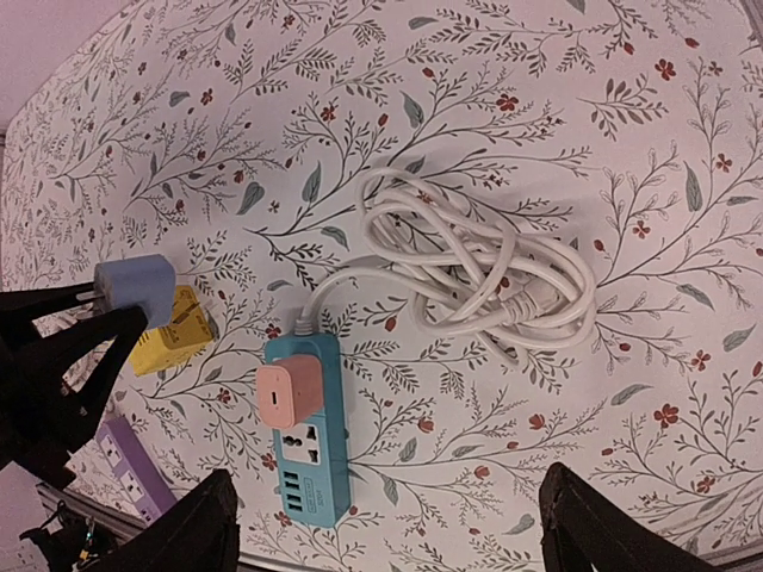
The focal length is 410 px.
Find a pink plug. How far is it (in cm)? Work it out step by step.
Position in the image: (290, 384)
Edges: (287, 357), (294, 426)
Apparent size = √((294 - 287)² + (426 - 357)²) = 69 px
True size ≈ 4.4 cm
Distance from the camera = focal length · true size / apparent size = 410 · 4.4 / 69 = 26.1 cm
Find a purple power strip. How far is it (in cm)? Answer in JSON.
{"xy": [149, 493], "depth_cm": 36.4}
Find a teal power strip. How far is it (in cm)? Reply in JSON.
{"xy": [311, 449], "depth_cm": 28.6}
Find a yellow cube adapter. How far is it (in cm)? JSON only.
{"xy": [168, 346], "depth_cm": 29.4}
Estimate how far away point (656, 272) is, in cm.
23.2
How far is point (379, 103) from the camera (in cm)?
28.9
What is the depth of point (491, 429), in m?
0.27
